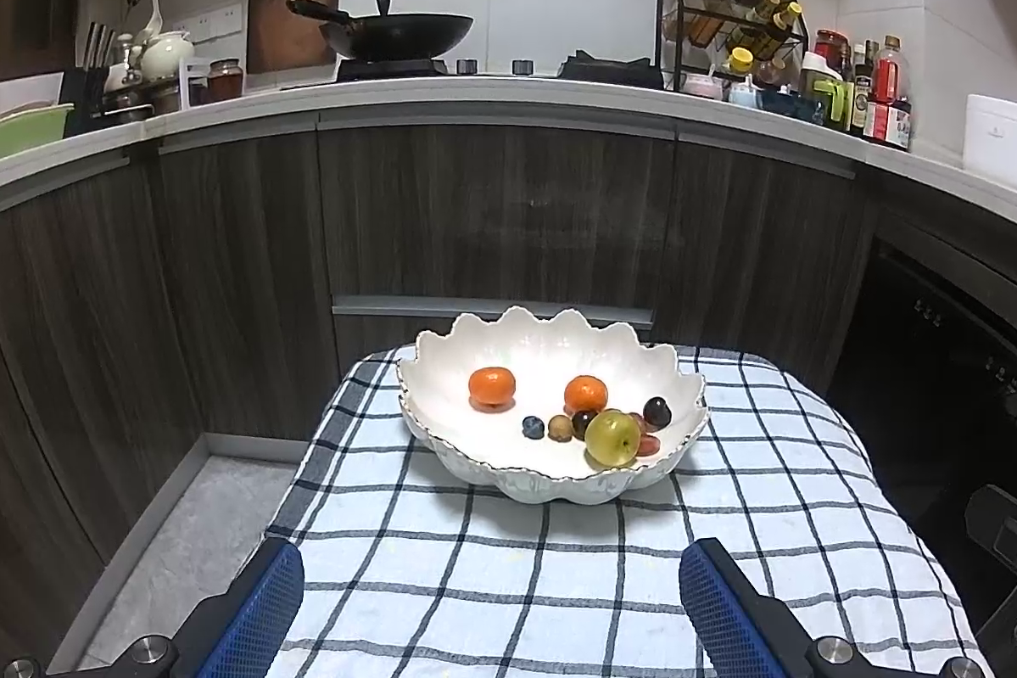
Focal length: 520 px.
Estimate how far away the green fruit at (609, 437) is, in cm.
44.6
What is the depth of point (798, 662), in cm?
6.6
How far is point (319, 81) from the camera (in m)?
1.136
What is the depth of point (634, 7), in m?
1.002
